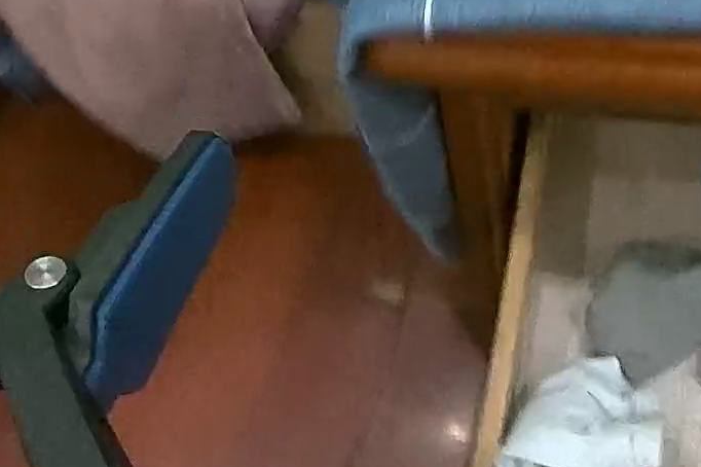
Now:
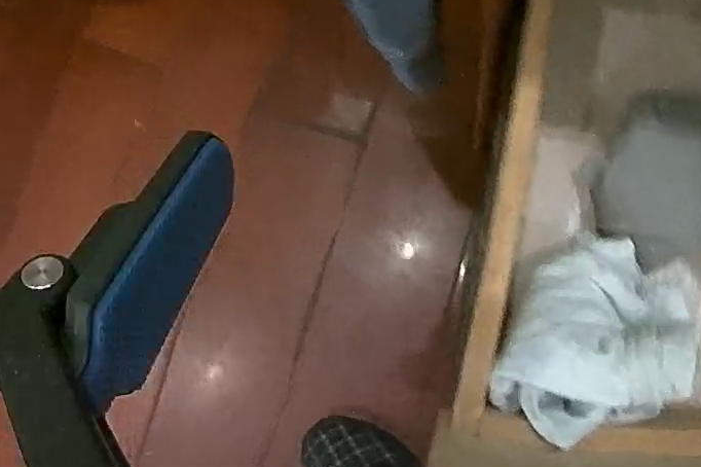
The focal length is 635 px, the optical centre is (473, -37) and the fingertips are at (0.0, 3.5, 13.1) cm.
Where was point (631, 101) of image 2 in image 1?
[614, 250]
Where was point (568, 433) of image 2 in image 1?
out of view
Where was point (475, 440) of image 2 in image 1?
out of view
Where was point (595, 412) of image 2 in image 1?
out of view
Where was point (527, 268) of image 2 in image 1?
[530, 383]
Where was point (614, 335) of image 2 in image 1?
[597, 422]
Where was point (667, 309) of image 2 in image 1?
[643, 405]
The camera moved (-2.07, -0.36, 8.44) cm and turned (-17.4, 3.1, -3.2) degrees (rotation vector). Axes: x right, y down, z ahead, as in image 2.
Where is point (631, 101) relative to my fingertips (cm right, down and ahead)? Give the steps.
Match in image 1: (614, 250)
Lens distortion: too large to triangulate
Estimated depth ≈ 32.1 cm
Right of the camera ≈ 8.3 cm
Down from the camera ≈ 7.3 cm
From the fingertips = (right, down, depth) - fingertips = (8.3, 7.3, 32.1) - (0.0, 3.5, 13.1) = (8.3, 3.8, 19.0) cm
Between the fingers? no
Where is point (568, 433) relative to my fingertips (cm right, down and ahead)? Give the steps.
Match in image 1: out of view, so can't triangulate
Estimated depth ≈ 18.3 cm
Right of the camera ≈ 3.5 cm
Down from the camera ≈ 17.2 cm
From the fingertips = (right, down, depth) - fingertips = (3.5, 17.2, 18.3) - (0.0, 3.5, 13.1) = (3.5, 13.7, 5.2) cm
Between the fingers? no
